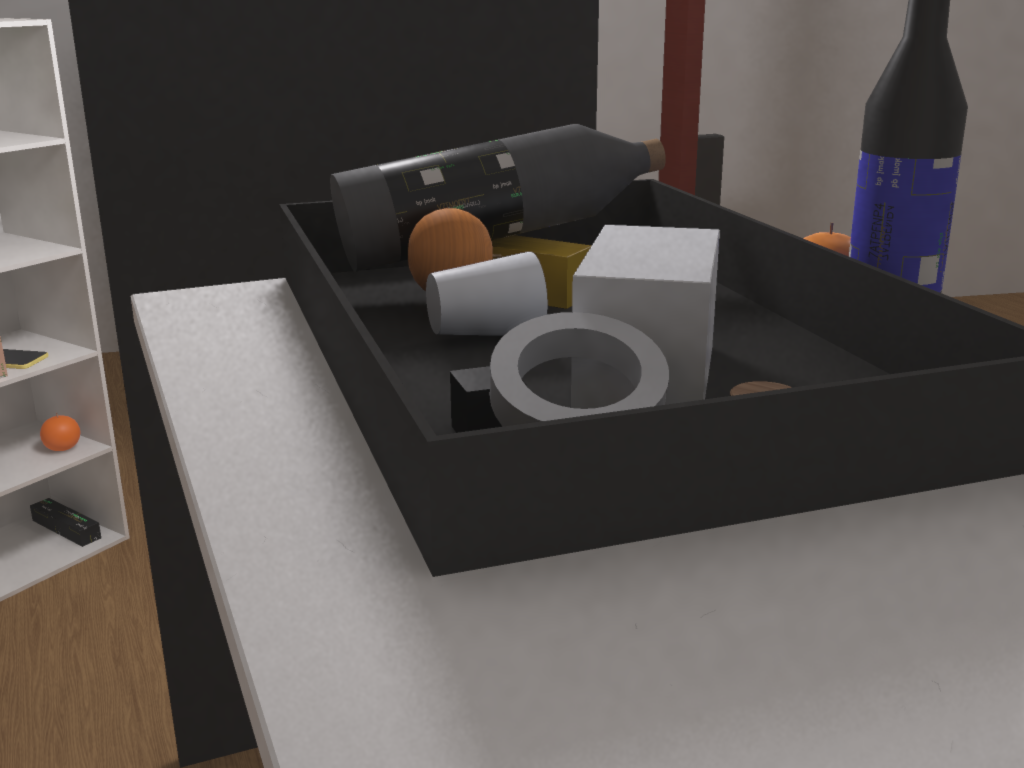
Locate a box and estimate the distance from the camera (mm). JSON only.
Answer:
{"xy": [652, 302], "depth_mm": 700}

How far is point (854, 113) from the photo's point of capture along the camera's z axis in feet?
11.418

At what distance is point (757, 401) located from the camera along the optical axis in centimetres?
57.0

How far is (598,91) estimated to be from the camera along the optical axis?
329.7 cm

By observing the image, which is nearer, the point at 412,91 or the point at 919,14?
the point at 919,14

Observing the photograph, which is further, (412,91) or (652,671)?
(412,91)

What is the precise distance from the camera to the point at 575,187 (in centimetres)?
97.1

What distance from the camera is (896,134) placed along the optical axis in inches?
32.39

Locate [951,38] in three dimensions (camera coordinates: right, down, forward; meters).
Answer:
(1.412, -1.110, 3.453)

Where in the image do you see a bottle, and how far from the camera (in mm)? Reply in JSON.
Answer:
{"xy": [487, 187], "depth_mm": 946}

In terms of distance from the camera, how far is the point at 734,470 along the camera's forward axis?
0.581 meters

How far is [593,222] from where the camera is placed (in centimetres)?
115.5

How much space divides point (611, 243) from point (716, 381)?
12.8cm

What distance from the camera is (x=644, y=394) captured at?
640mm

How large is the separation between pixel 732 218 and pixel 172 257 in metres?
0.703

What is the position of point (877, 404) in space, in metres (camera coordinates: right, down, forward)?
(0.203, 0.011, 0.597)

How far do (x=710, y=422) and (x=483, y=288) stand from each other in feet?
1.050

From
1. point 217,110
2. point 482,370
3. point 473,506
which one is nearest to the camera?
point 473,506

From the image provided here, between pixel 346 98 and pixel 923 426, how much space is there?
0.935 meters
